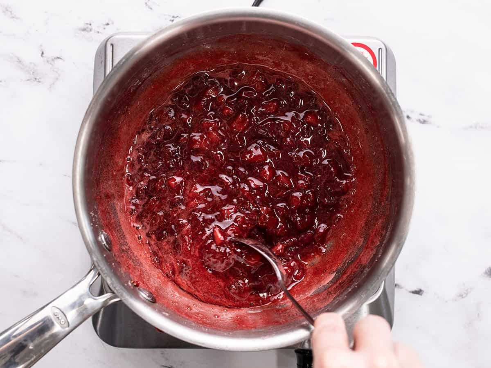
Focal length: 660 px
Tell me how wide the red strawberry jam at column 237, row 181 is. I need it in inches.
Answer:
roughly 6.3 inches
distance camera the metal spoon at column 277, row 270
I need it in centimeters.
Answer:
42.9 centimeters or so.
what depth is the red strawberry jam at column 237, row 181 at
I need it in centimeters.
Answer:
The depth is 44.8 centimeters.
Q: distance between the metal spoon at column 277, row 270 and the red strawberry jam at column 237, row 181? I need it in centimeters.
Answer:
About 6.6 centimeters.
